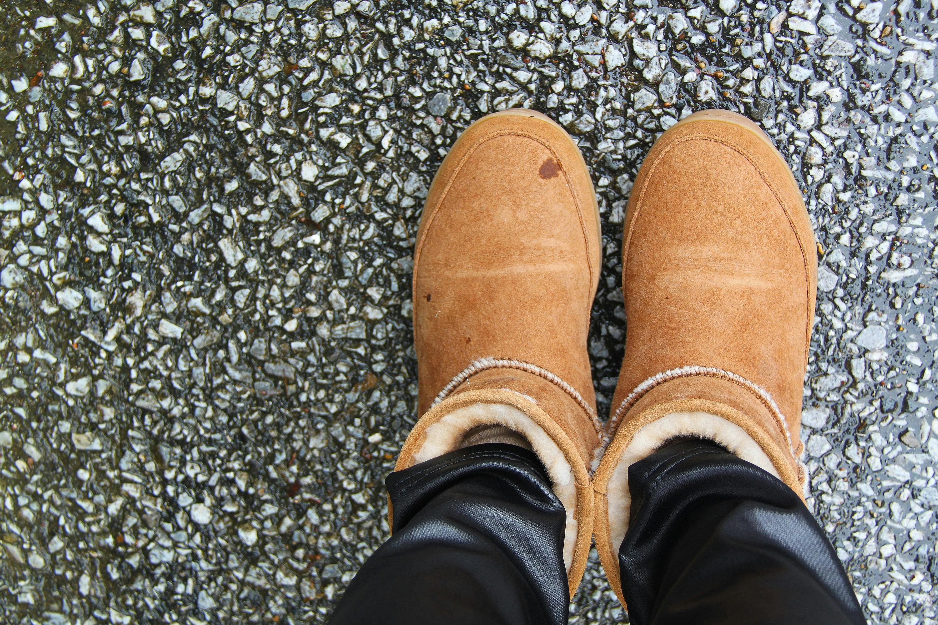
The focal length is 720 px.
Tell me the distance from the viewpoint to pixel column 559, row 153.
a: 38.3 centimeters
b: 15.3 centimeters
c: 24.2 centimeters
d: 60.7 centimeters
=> a
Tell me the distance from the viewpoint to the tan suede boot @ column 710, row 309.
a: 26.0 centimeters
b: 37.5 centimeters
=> b
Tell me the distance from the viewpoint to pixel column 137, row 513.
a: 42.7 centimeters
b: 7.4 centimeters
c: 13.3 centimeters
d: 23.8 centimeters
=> a
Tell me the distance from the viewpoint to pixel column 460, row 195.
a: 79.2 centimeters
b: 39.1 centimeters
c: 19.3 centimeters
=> b
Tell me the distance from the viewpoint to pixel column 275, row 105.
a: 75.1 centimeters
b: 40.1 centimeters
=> b
